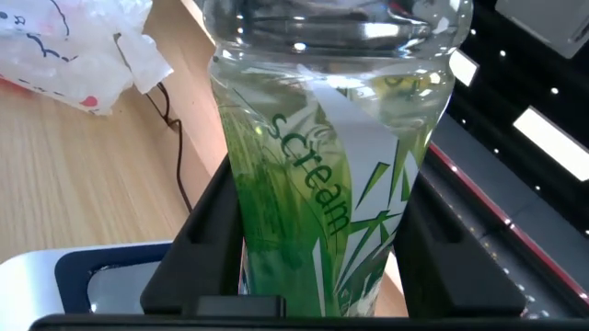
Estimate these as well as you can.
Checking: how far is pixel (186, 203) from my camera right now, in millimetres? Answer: The camera is 380 mm from pixel (186, 203).
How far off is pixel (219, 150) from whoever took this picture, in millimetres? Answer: 532 mm or so.
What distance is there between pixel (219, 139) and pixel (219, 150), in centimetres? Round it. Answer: I'd say 2 cm.
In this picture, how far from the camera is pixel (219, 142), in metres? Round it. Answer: I'd estimate 0.54 m.
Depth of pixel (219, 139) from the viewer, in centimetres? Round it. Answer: Maybe 54 cm.
